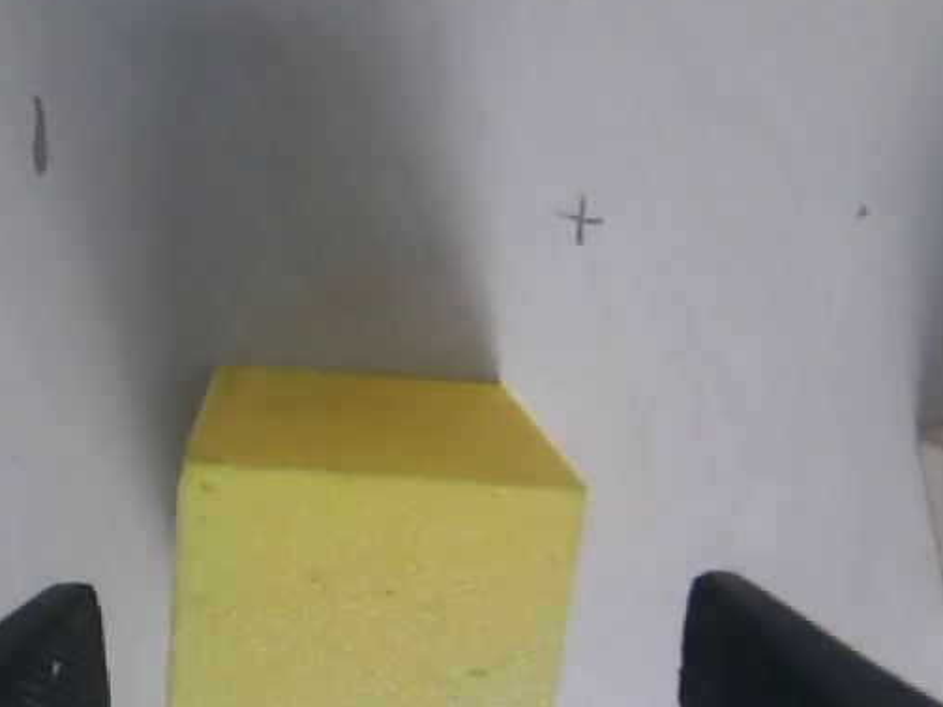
Q: How far apart sideways are the gripper tips and the yellow cube at 379,527, and in what direction (cm)?
A: About 0.2cm left, I think.
Q: remaining fingertip advance to the yellow cube at 379,527 (cm)?
A: About 1.9cm, forward only.
